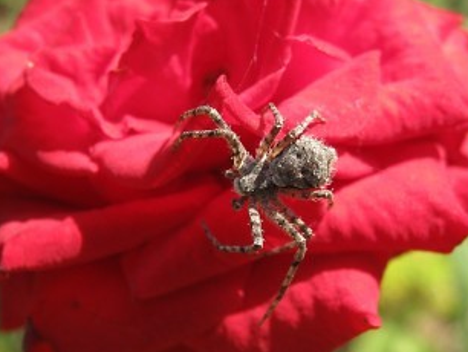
please estimate depth for the mottled gray spider at (x=273, y=181)
Give it in inches. No need to be exact. Answer: 6 inches
